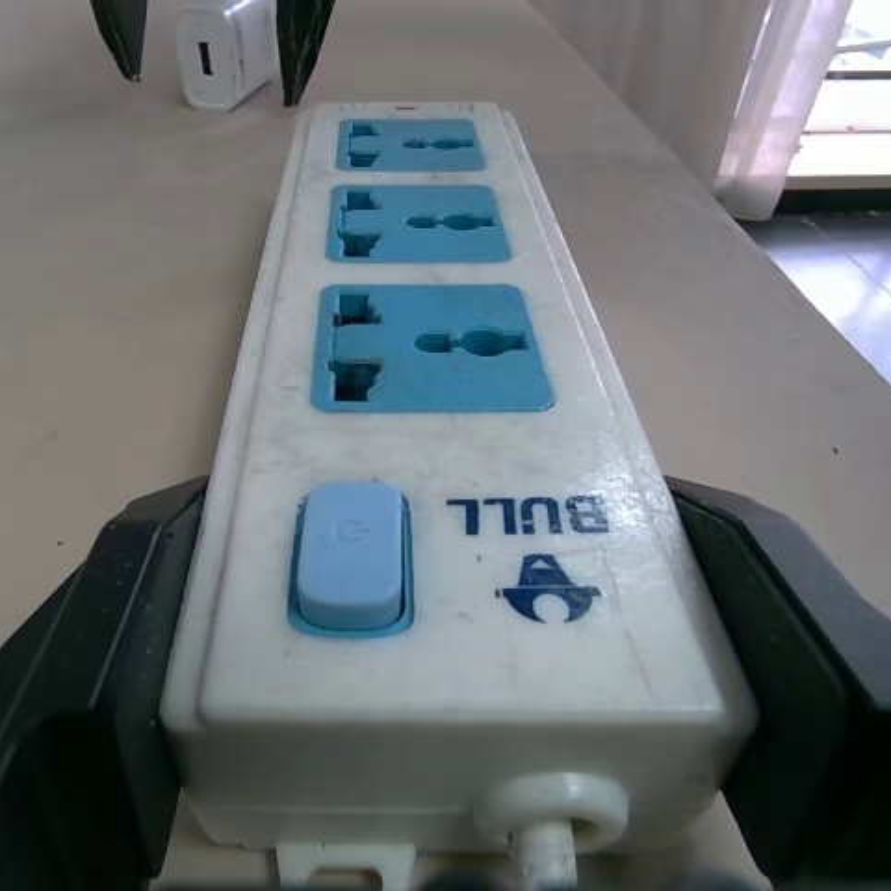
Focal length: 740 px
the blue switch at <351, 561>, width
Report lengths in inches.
Measured across, the blue switch at <351, 561> comes to 0.5 inches.
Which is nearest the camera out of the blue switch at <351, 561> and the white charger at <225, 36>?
Looking at the blue switch at <351, 561> and the white charger at <225, 36>, what sits nearer the lens is the blue switch.
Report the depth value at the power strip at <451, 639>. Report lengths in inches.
The z-distance from the camera to the power strip at <451, 639> is 2.8 inches.
